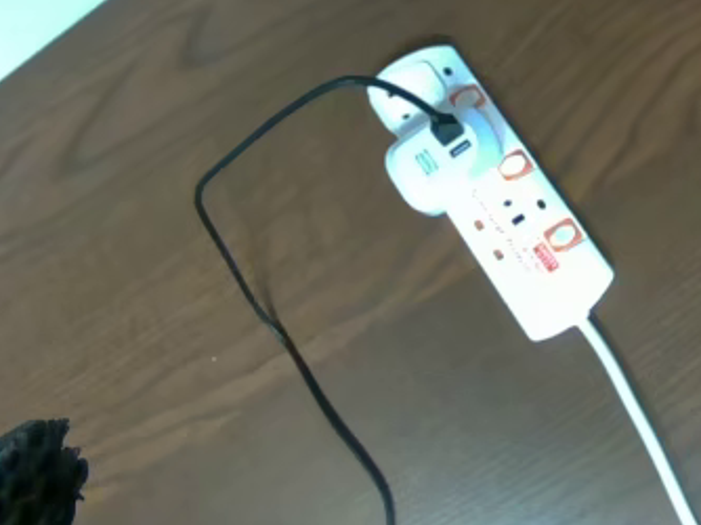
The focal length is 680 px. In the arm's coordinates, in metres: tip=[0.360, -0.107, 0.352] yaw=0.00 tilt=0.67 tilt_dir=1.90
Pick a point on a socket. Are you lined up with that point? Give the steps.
Socket: at (525, 238)
Going straight down, the gripper lands at: (526, 371)
Offset right in the image ≈ 0.004 m
Offset up in the image ≈ 0.081 m
Image right, in the arm's axes = (cos(yaw), sin(yaw)) = (cos(0.00), sin(0.00)) = (1.000, 0.000)
Image up, in the arm's axes = (-sin(yaw), cos(yaw)) = (0.000, 1.000)
Move = offset right * image right + offset up * image up = 0.004 * (1.000, 0.000) + 0.081 * (0.000, 1.000) = (0.004, 0.081) m
New position = tip + move = (0.360, -0.107) + (0.004, 0.081) = (0.364, -0.026) m
Length of the move = sqrt(0.004^2 + 0.081^2) = 0.081 m
Lined up (within 0.02 m)? 0.081 >= 0.02, so no
